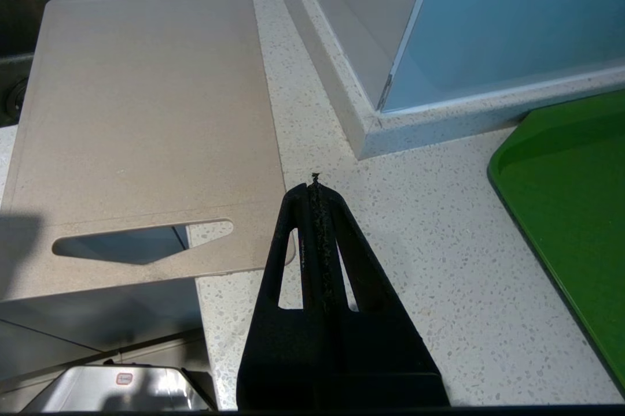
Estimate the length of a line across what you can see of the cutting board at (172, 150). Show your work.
Physical size: about 25.2 cm
Edge pixels: (13, 150), (277, 150)
Apparent size = 277 - 13 = 264 px
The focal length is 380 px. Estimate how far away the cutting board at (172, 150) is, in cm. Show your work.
Distance from the camera = focal length * physical size / apparent size = 380 * 25.2 / 264 = 36.3 cm
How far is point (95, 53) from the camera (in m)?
0.41
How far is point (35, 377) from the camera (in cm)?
102.6
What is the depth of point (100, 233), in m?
0.32
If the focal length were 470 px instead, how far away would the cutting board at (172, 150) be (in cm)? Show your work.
Distance from the camera = focal length * physical size / apparent size = 470 * 25.2 / 264 = 44.9 cm
